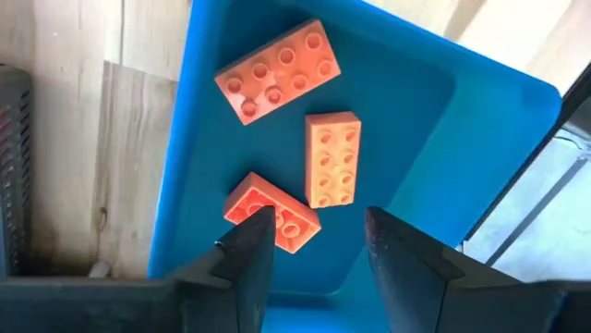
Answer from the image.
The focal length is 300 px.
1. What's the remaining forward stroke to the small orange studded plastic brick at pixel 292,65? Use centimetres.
7.3 cm
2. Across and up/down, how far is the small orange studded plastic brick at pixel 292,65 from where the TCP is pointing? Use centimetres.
left 1.3 cm; up 5.3 cm
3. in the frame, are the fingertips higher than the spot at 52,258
yes
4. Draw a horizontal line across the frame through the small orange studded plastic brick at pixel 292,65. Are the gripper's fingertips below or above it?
below
